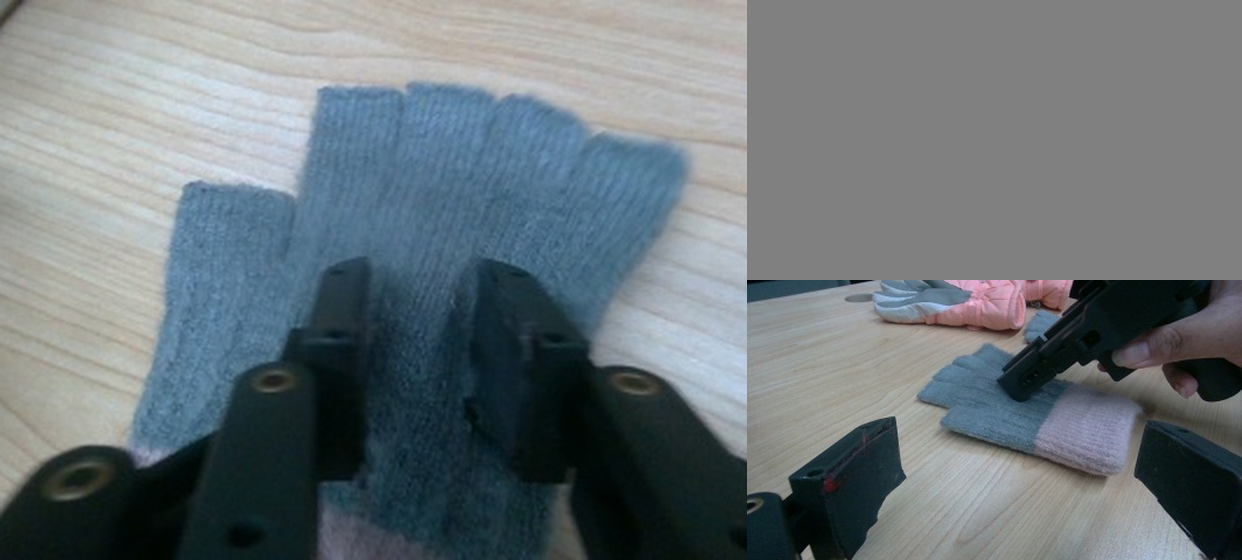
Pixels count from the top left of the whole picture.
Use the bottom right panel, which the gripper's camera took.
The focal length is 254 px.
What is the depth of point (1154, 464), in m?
0.084
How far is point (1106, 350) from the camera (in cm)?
13.9
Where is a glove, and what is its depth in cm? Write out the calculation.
Pixel: (1010, 412)
Endpoints: (935, 375), (1129, 440)
Size in the image = √((1129 − 935)² + (440 − 375)²) = 205 px
Actual size ≈ 15.6 cm
Distance = focal length × actual size / size in the image = 254 × 15.6 / 205 = 19.3 cm
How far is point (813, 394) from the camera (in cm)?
20.6
